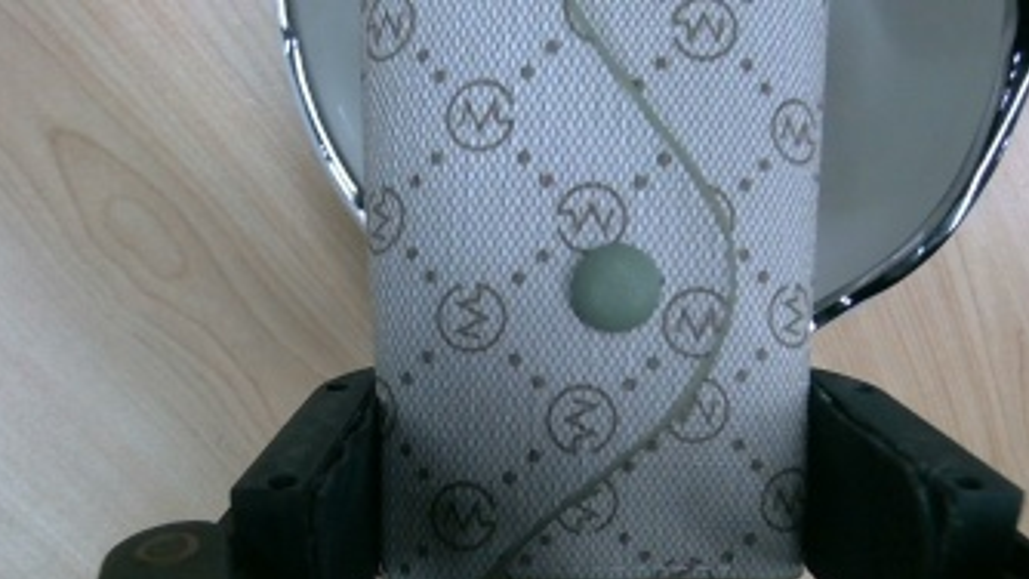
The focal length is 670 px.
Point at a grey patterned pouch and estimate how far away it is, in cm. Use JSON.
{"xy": [593, 309], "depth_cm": 8.0}
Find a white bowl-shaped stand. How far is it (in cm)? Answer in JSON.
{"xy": [947, 170], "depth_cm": 11.5}
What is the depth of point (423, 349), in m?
0.082
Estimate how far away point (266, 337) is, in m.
0.191
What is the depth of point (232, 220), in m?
0.182
